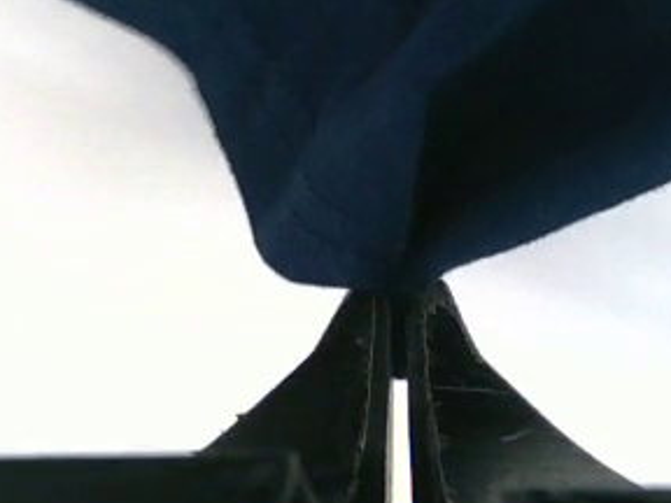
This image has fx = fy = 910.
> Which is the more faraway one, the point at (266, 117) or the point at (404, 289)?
the point at (266, 117)
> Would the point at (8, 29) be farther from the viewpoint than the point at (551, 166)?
yes
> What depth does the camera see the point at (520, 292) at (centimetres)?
19.1 cm
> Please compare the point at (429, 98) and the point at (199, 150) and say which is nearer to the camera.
the point at (429, 98)
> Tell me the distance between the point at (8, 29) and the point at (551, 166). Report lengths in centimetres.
10.7 cm
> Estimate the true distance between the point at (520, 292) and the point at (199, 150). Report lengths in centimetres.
7.3 cm
